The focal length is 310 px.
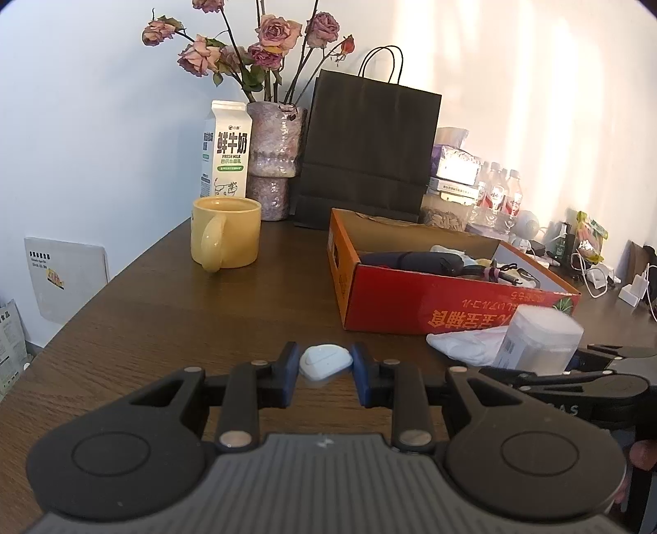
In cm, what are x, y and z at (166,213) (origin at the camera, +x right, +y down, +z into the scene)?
(-41.4, -15.7, 70.8)

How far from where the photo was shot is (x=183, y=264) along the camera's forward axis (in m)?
0.379

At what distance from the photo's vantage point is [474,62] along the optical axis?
585 millimetres

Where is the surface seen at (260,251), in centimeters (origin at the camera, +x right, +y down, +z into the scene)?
(-10.1, -3.5, 46.3)

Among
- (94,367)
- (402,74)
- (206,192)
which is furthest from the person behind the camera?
(402,74)

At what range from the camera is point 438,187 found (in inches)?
22.26

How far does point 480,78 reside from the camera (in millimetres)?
603

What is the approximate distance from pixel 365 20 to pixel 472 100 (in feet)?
1.092

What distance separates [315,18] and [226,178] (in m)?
0.342

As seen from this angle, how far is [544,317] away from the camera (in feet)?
0.636

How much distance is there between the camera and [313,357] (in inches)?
4.74

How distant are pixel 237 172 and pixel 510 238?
0.723 meters

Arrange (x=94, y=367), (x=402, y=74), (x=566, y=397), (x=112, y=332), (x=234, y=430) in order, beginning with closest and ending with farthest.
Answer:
(x=234, y=430), (x=566, y=397), (x=94, y=367), (x=112, y=332), (x=402, y=74)

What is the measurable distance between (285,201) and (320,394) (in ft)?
1.594

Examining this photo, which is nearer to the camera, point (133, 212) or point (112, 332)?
point (112, 332)

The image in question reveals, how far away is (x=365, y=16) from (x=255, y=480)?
82.3 centimetres

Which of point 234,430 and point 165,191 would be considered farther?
point 165,191

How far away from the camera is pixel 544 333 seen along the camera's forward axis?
0.579 ft

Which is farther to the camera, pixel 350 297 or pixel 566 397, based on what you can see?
pixel 350 297

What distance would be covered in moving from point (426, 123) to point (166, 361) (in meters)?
0.601

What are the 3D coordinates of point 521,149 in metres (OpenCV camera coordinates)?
(0.548, -0.350, 0.683)

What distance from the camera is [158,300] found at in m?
0.294

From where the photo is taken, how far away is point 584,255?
76.4 centimetres
